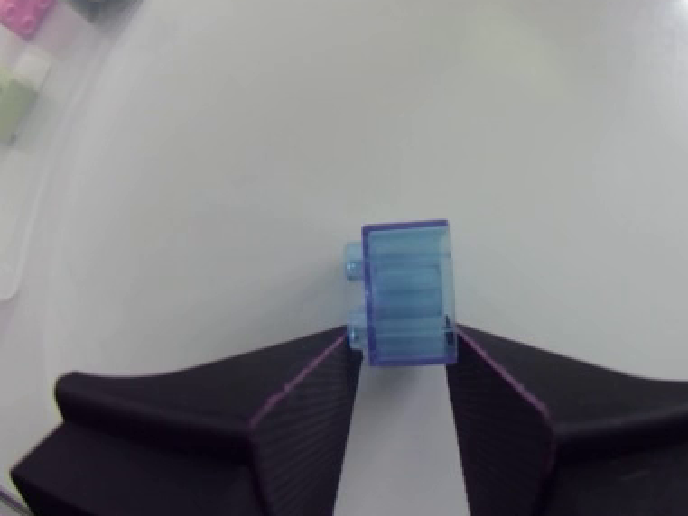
The longest side of the small translucent blue plastic brick is approximately 3.3 cm.
The estimated width of the small translucent blue plastic brick is 2.1 cm.
Measured from the camera, the small translucent blue plastic brick is 9.3 cm away.
